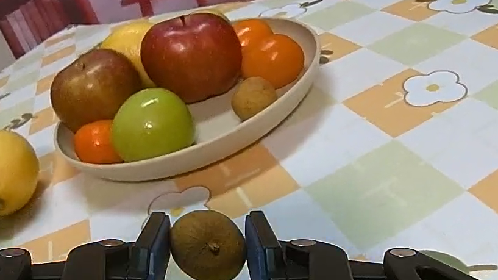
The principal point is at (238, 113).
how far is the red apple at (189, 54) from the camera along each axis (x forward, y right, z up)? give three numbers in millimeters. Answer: (294, -12, 40)
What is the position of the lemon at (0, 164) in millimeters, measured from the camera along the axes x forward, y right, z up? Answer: (269, -133, -31)
